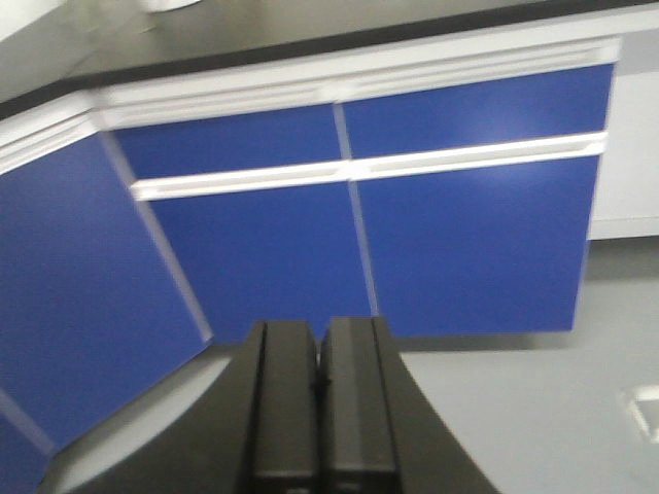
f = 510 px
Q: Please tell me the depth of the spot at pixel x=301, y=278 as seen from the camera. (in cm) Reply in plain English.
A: The spot at pixel x=301, y=278 sits about 100.6cm away.
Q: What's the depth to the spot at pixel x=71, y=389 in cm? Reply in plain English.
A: The depth is 97.9cm.
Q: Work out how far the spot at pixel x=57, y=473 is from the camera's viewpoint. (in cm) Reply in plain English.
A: 110.1cm.
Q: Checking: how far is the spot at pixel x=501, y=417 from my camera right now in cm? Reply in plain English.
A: About 101.2cm from the camera.
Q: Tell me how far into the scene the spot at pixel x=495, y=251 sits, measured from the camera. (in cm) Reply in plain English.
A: I'd estimate 91.9cm.
